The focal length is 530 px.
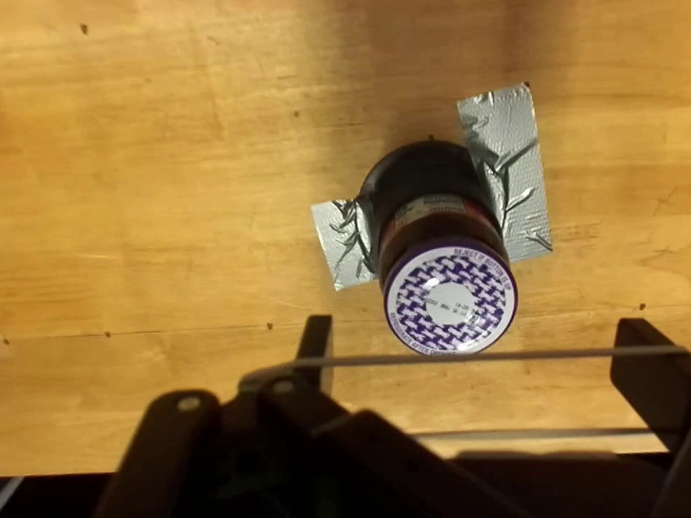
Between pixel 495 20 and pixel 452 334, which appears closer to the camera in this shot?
pixel 452 334

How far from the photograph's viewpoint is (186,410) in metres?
0.106

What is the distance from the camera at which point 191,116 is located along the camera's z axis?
0.362 metres

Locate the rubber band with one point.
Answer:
[561, 353]

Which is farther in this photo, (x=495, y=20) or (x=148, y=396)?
(x=148, y=396)

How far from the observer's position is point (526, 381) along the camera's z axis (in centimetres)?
42.8

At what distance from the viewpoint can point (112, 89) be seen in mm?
359

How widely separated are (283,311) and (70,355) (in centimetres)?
18.6

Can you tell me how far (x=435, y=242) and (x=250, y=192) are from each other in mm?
182

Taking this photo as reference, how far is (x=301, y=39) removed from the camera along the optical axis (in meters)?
0.336

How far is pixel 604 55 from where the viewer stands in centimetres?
32.4

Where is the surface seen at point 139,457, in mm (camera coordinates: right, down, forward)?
(-36, 34, 93)

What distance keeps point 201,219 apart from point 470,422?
0.278m

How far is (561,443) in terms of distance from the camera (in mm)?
447

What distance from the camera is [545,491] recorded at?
84mm

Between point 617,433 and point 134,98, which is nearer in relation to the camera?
point 134,98

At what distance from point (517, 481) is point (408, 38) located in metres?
0.300

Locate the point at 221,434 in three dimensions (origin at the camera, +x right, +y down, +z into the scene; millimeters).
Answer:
(-25, 36, 110)
